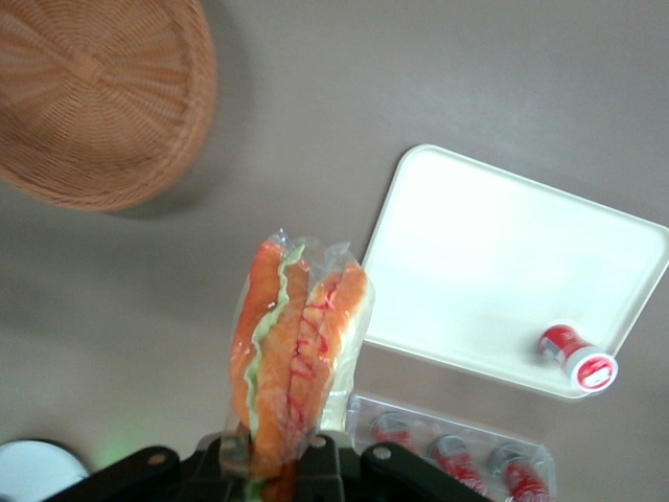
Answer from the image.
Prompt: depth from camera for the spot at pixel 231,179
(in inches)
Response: Around 19.1 inches.

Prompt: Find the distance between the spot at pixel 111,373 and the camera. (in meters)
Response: Around 0.554 meters.

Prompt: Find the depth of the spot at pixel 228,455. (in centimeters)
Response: Around 10.8 centimeters.

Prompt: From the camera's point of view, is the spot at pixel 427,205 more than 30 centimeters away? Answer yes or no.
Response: Yes.

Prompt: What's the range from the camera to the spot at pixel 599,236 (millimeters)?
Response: Around 509 millimeters.

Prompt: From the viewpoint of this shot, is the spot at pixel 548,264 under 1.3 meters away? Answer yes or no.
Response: Yes.

